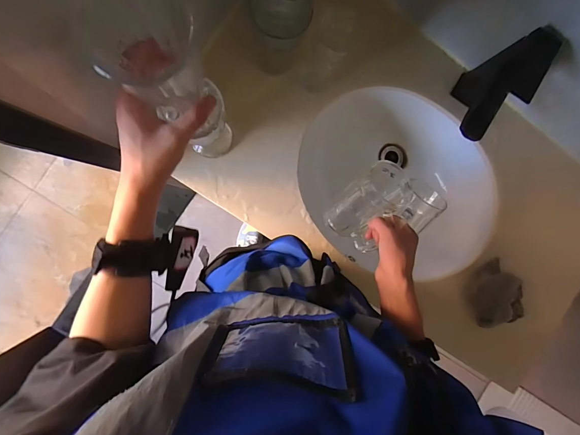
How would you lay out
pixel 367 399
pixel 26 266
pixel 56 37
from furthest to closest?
pixel 26 266
pixel 56 37
pixel 367 399

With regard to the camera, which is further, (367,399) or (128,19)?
(128,19)

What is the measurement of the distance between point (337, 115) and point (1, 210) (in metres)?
1.299

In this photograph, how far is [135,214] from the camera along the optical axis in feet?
1.064

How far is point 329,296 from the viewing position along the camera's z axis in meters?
0.405

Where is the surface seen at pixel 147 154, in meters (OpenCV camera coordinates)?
(-0.136, -0.060, 0.316)

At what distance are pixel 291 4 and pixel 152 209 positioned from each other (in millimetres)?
309

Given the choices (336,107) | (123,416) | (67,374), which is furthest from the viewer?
(336,107)

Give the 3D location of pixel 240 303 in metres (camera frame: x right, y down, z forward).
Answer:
(-0.050, 0.088, 0.335)

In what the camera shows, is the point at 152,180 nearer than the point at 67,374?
No

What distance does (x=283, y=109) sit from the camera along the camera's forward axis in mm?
580

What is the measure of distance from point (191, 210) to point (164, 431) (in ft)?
3.784

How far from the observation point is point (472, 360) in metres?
0.770

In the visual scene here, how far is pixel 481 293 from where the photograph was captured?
618 mm

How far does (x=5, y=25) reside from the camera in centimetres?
26.0

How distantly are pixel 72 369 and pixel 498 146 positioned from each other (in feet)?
2.466

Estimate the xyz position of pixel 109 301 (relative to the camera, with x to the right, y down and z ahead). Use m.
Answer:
(-0.173, 0.080, 0.317)

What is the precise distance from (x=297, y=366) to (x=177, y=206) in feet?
3.704

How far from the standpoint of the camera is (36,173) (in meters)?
1.243

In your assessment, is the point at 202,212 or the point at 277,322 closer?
the point at 277,322

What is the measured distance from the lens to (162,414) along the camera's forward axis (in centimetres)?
18.0

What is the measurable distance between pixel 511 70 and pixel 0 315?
1718mm

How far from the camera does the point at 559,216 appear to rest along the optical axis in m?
0.655
